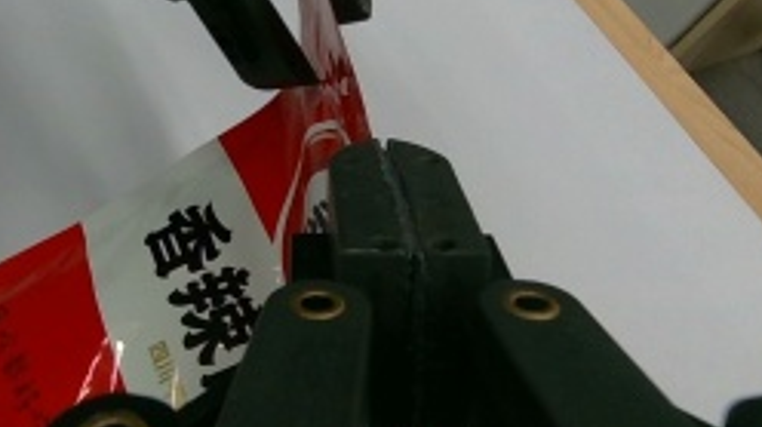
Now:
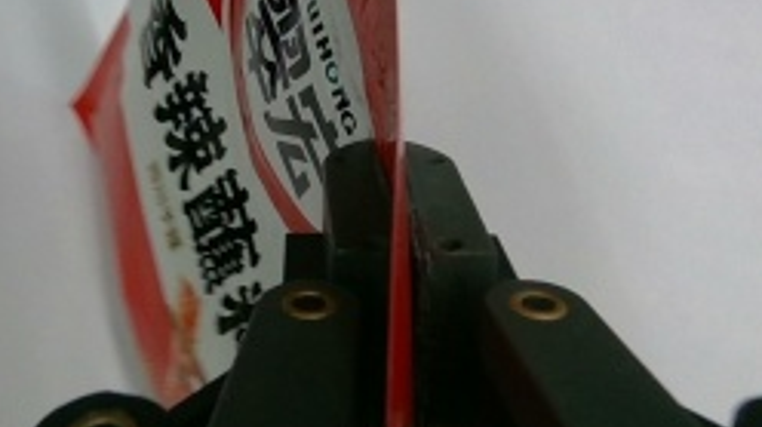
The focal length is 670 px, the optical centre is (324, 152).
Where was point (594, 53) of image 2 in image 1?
[542, 192]
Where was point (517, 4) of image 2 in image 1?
[467, 150]
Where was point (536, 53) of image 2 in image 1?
[491, 196]
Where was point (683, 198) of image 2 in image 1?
[648, 326]
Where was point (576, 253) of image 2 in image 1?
hidden
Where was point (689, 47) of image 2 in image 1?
[622, 181]
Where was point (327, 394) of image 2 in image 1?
on the gripper
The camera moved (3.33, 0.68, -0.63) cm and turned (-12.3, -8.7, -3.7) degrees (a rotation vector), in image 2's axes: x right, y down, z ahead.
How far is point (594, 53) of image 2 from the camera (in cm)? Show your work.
Same point in image 1: (542, 192)
Lens distortion: small
Without the rotation = (542, 192) rotated by (12.3, 8.7, 3.7) degrees = (665, 64)
Disparity in x = 665 - 594 = 71 px
Pixels from centre = 665 - 324 = 341 px
Depth = (focal length × move right - pixels from centre × move ahead) / disparity = (670 × 3.33 - 341 × (-0.63)) / 71 = (2231.1 - (-214.83)) / 71 = 2445.93 / 71 = 34.4 cm
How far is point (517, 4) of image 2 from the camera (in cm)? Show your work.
Same point in image 1: (467, 150)
Lens distortion: small
Without the rotation = (467, 150) rotated by (12.3, 8.7, 3.7) degrees = (588, 14)
Disparity in x = 588 - 517 = 71 px
Pixels from centre = 588 - 324 = 264 px
Depth = (focal length × move right - pixels from centre × move ahead) / disparity = (670 × 3.33 - 264 × (-0.63)) / 71 = (2231.1 - (-166.32)) / 71 = 2397.42 / 71 = 33.8 cm
